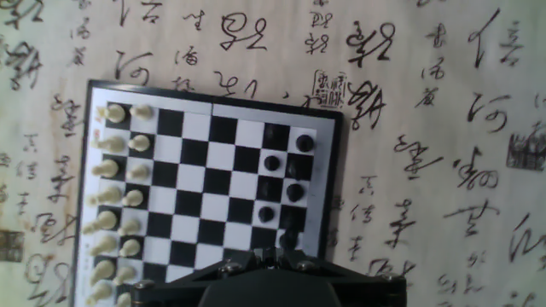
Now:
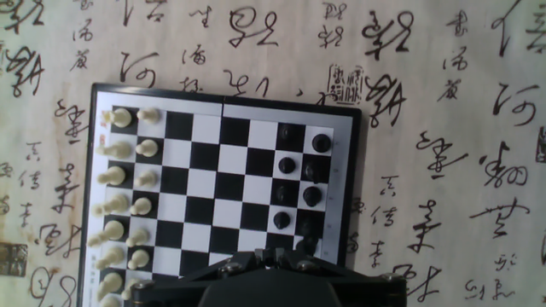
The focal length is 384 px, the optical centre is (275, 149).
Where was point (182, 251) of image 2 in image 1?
[172, 241]
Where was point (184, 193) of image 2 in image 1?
[174, 186]
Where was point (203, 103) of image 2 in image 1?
[194, 102]
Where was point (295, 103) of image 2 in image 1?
[281, 105]
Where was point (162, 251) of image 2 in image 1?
[152, 241]
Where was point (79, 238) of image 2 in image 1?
[74, 227]
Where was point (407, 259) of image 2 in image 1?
[384, 254]
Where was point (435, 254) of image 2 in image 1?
[410, 250]
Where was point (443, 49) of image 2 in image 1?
[422, 58]
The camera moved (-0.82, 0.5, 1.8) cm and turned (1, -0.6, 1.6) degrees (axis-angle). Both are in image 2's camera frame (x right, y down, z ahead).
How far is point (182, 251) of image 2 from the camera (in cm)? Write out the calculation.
In image 1: (172, 241)
Lens distortion: small
Corrected for the turn = (172, 241) rotated by (-1, 0.6, -1.6) degrees = (179, 251)
Disparity in x = 179 − 182 = -3 px, too small to triangulate
Depth by eye ≈ 32.3 cm
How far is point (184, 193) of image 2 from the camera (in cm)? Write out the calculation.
In image 1: (174, 186)
Lens distortion: small
Corrected for the turn = (174, 186) rotated by (-1, 0.6, -1.6) degrees = (179, 195)
Disparity in x = 179 − 184 = -5 px, too small to triangulate
Depth by eye ≈ 31.9 cm
